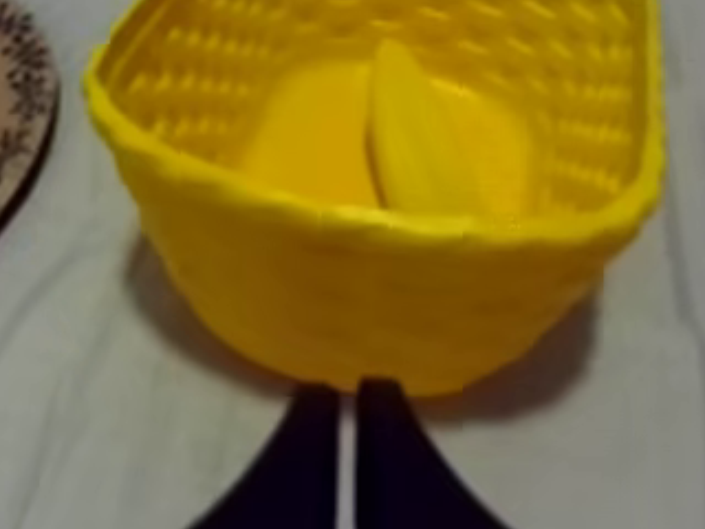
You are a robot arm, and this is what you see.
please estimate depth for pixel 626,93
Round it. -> approximately 12 inches
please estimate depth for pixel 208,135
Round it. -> approximately 13 inches
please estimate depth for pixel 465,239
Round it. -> approximately 9 inches
